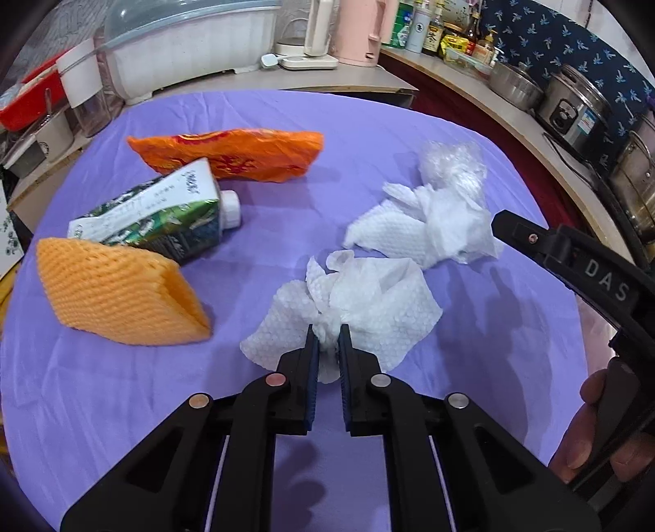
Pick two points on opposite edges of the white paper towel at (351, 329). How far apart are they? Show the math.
True size: about 7.7 cm
Opposite edges: (300, 280), (392, 369)
Size in pixels = sqrt((392 - 300)^2 + (369 - 280)^2) = 128 px
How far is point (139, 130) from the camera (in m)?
0.225
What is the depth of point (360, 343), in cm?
13.1
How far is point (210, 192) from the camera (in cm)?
12.9
